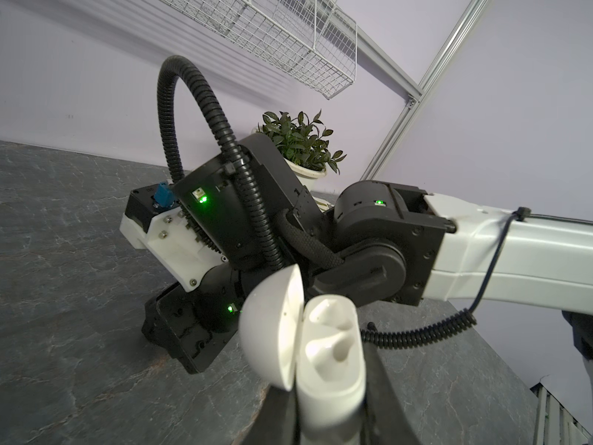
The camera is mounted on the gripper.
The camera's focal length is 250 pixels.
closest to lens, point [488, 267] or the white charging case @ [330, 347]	The white charging case @ [330, 347].
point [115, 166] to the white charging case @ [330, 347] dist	516 millimeters.
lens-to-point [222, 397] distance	270 millimeters.
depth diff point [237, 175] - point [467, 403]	-262 millimeters.
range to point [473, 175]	671 millimeters.
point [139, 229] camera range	224 millimeters.
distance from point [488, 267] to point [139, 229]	264 millimeters.
